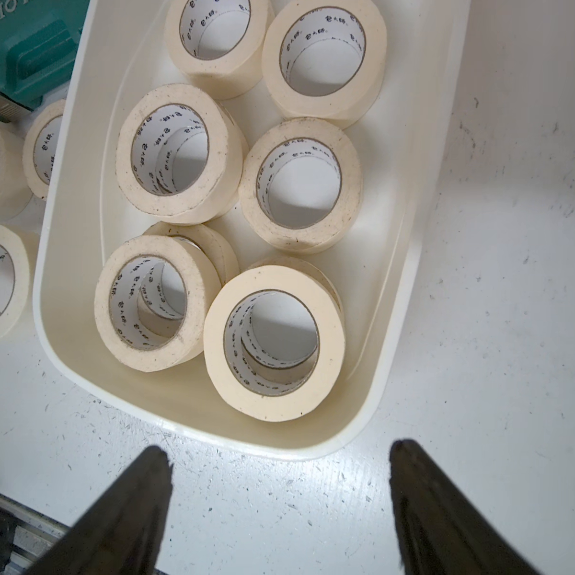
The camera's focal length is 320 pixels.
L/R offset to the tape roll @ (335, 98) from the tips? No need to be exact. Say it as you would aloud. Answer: Six centimetres to the right
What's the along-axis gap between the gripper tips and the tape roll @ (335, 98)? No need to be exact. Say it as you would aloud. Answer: Twenty-seven centimetres
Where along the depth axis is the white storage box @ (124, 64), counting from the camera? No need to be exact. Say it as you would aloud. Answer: Thirty-five centimetres
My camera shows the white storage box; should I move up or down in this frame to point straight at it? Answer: Up
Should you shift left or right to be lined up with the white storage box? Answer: Left
